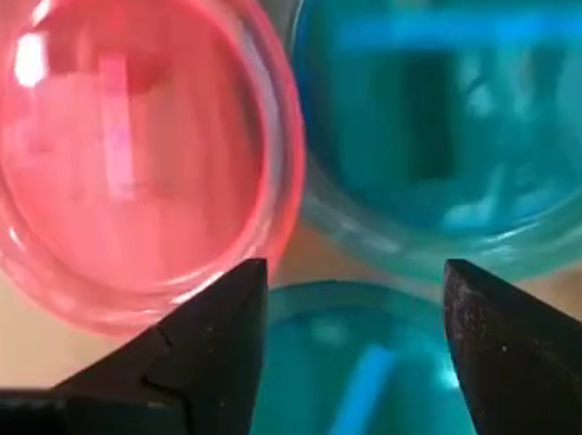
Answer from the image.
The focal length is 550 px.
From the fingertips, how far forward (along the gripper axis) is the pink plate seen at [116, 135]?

11.9 centimetres

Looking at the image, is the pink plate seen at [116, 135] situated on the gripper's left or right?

left

